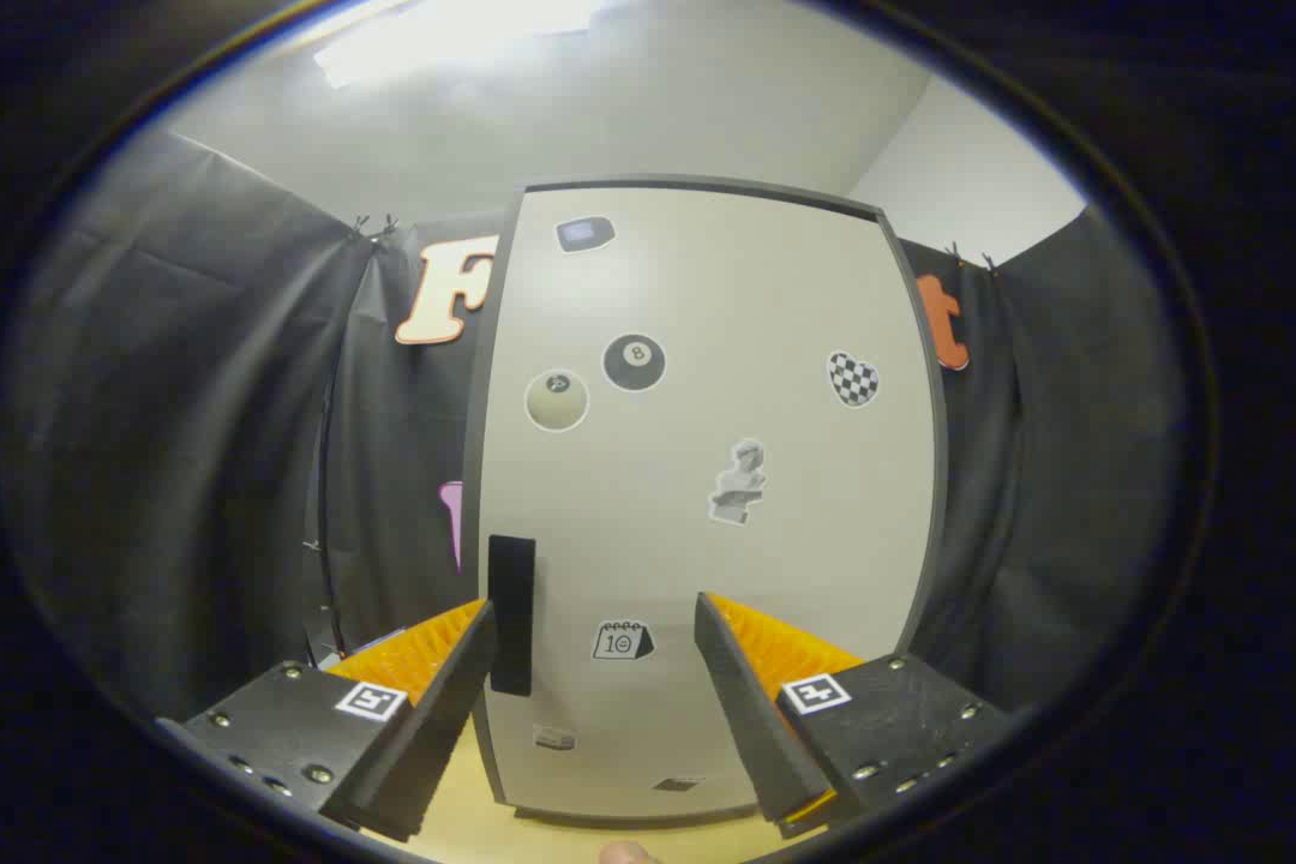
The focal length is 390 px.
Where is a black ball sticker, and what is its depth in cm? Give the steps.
Location: (635, 355)
Endpoints: (604, 362), (664, 362)
Size in pixels = 664 - 604 = 60 px
Actual size ~ 4.1 cm
Distance from the camera = focal length * actual size / size in pixels = 390 * 4.1 / 60 = 26.6 cm
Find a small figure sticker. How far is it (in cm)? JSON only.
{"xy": [742, 481], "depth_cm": 24.5}
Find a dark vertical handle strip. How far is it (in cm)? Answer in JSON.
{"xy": [513, 550], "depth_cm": 24.6}
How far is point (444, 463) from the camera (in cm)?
72.1
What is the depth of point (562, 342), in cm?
27.4
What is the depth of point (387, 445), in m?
0.742
